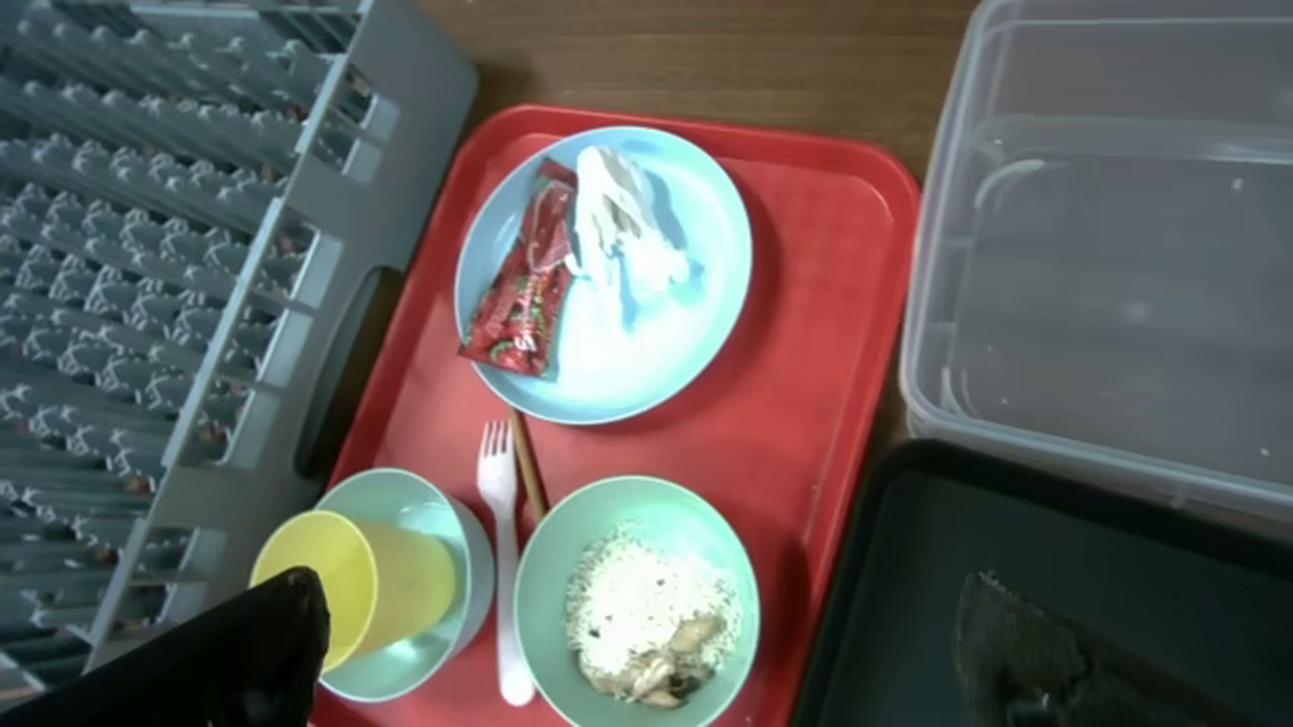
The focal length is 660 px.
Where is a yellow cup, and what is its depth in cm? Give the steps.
Position in the image: (384, 566)
Edges: (326, 512), (383, 646)
Size in pixels = sqrt((383 - 326)^2 + (646 - 512)^2) = 146 px
Actual size ≈ 6.9 cm
Distance = focal length * actual size / size in pixels = 660 * 6.9 / 146 = 31.2 cm
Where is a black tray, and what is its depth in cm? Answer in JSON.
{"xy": [1168, 582], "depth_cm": 27.8}
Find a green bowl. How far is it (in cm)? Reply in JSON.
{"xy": [675, 522], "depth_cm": 33.5}
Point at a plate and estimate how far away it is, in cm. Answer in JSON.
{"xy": [621, 364], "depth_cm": 37.9}
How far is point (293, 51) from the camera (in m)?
0.41
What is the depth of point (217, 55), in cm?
49.2
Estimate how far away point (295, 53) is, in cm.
40.9
